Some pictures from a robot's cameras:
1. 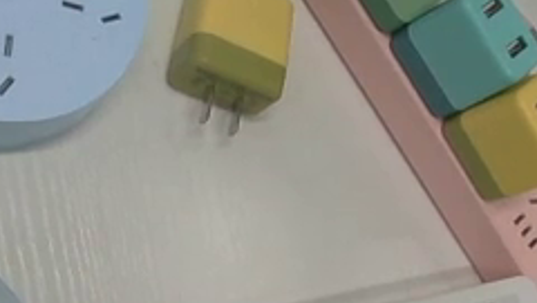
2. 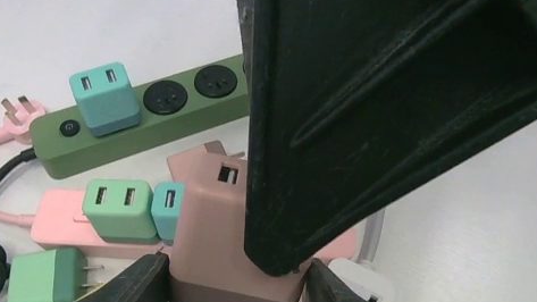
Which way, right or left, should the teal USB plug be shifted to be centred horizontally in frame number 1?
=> left
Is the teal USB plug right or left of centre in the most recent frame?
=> left
